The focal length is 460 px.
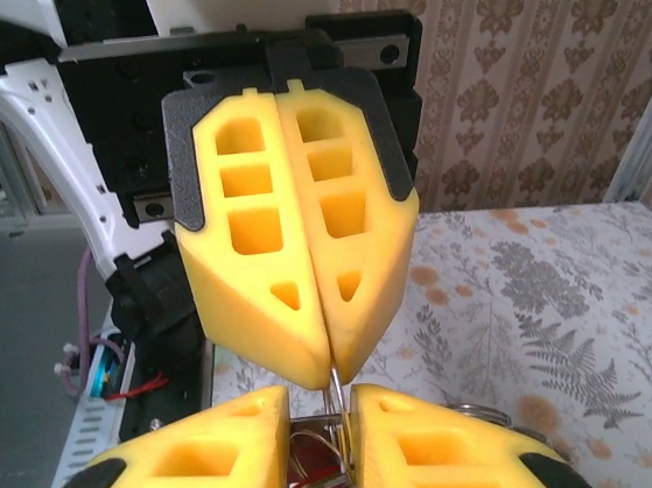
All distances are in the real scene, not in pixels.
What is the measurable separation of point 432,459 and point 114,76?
0.370ft

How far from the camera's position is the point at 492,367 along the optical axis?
1.644ft

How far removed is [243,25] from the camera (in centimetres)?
13.0

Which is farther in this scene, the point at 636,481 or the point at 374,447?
the point at 636,481

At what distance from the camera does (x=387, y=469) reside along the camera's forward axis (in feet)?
0.203

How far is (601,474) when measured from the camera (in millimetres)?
412

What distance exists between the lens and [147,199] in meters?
0.151

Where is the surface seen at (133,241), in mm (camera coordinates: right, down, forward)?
(-169, -2, 394)

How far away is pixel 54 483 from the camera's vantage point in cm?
38.6

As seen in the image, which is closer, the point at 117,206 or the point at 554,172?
the point at 117,206

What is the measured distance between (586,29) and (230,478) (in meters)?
0.797

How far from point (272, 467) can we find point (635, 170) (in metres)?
0.948

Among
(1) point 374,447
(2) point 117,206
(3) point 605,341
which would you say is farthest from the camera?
(3) point 605,341

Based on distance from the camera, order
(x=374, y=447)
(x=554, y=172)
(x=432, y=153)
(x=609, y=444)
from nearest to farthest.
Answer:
(x=374, y=447) → (x=609, y=444) → (x=432, y=153) → (x=554, y=172)

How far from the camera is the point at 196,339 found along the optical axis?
0.469 m

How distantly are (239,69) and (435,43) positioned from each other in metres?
0.606

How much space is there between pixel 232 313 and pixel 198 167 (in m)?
0.031

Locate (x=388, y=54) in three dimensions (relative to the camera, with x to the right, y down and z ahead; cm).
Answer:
(2.0, -5.9, 14.0)

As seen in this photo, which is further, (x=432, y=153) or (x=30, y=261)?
(x=432, y=153)

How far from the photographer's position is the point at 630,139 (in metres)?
0.791

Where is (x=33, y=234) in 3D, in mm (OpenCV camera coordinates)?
(-429, -14, 652)

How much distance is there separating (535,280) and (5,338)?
0.656m

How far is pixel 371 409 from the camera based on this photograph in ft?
0.258
